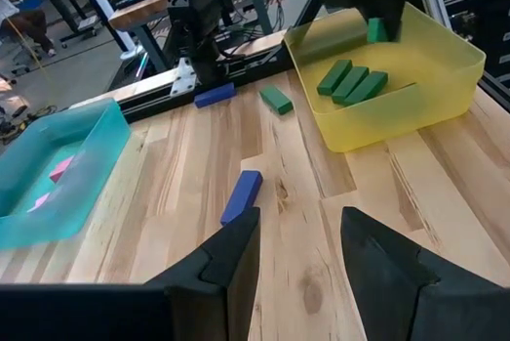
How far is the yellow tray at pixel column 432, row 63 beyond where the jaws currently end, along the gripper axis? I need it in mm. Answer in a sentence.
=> The yellow tray at pixel column 432, row 63 lies ahead of the gripper tips, along the gripper axis, by 368 mm.
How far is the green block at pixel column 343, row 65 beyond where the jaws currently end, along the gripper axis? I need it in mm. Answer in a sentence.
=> The green block at pixel column 343, row 65 lies ahead of the gripper tips, along the gripper axis, by 416 mm.
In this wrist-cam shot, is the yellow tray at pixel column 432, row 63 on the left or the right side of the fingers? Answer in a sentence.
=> The yellow tray at pixel column 432, row 63 lies to the gripper's right.
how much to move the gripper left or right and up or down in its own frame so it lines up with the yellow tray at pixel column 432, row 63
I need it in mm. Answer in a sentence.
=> The in-plane displacement from the gripper axis to the yellow tray at pixel column 432, row 63 amounts to 209 mm right and 42 mm up.
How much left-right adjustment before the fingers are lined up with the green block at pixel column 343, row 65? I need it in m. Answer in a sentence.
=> Laterally, the green block at pixel column 343, row 65 lies away from the gripper tips by 0.09 m right.
